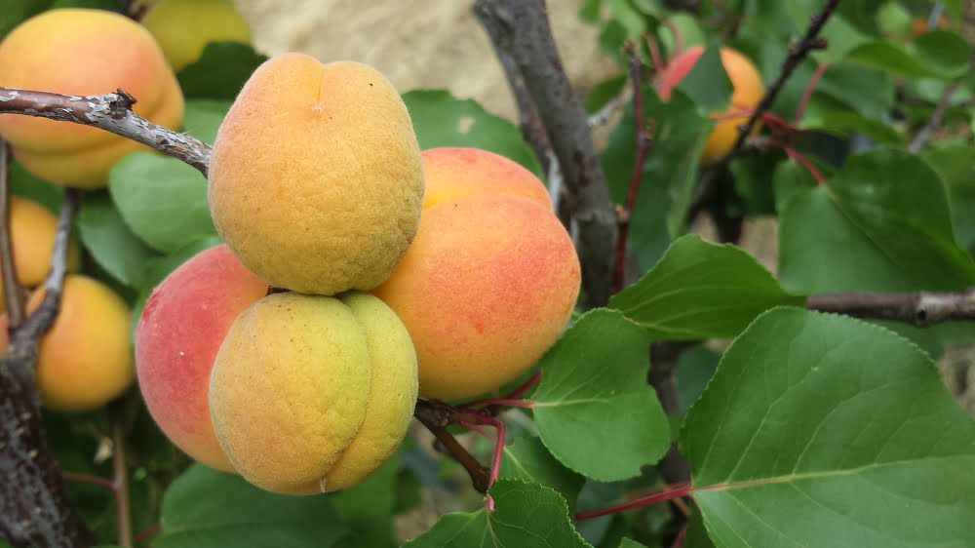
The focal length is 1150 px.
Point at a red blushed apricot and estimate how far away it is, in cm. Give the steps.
Position in the image: (190, 344)
Opposite edges: (173, 442), (208, 249)
Size in pixels = √((208 − 173)² + (442 − 249)²) = 196 px
Actual size ≈ 4.1 cm
Depth = focal length × actual size / size in pixels = 1150 × 4.1 / 196 = 24.1 cm
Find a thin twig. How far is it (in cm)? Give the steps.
Position in the image: (636, 170)
Opposite edges: (620, 289), (634, 47)
Size in pixels = √((634 − 620)² + (289 − 47)²) = 242 px
Actual size ≈ 7.3 cm
Depth = focal length × actual size / size in pixels = 1150 × 7.3 / 242 = 34.7 cm
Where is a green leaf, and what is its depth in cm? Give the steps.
Position in the image: (701, 293)
Opposite edges: (609, 302), (800, 296)
Size in pixels = √((800 − 609)² + (302 − 296)²) = 191 px
Actual size ≈ 4.8 cm
Depth = focal length × actual size / size in pixels = 1150 × 4.8 / 191 = 28.9 cm
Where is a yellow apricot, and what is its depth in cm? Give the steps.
Position in the image: (316, 175)
Opposite edges: (304, 56), (330, 293)
Size in pixels = √((330 − 304)² + (293 − 56)²) = 238 px
Actual size ≈ 4.5 cm
Depth = focal length × actual size / size in pixels = 1150 × 4.5 / 238 = 21.7 cm
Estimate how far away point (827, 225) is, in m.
0.38
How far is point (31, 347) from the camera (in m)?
0.32
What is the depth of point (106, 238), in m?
0.35
